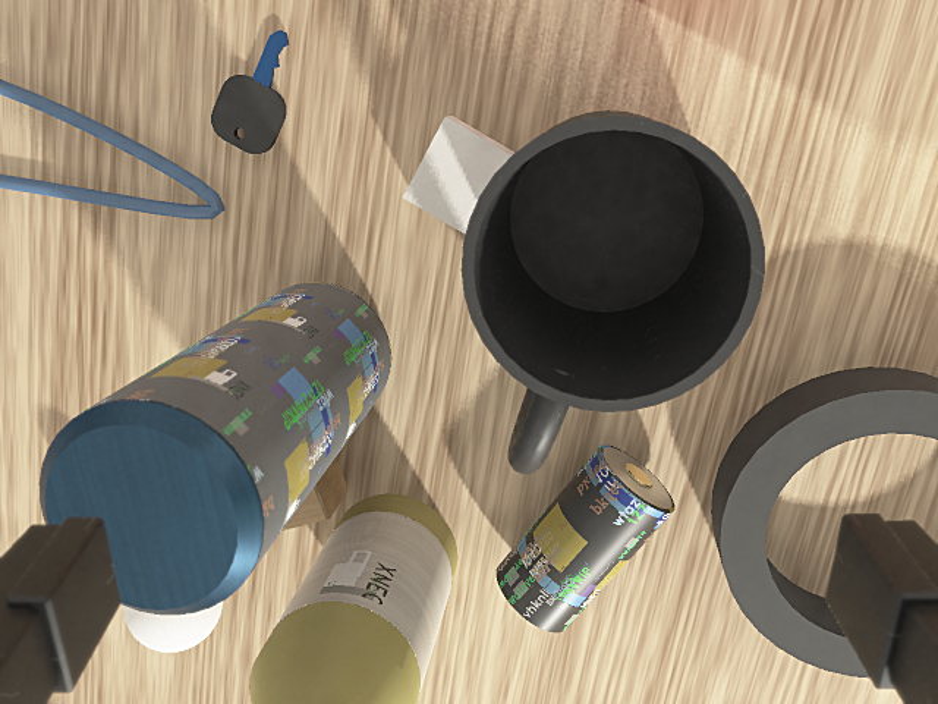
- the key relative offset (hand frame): 7.4 cm to the left; 3.8 cm up; 19.7 cm forward.
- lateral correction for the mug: 4.7 cm to the right.
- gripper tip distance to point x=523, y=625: 22.6 cm.
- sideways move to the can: 5.4 cm to the left.
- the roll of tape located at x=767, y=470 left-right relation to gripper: Right.
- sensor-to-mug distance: 28.8 cm.
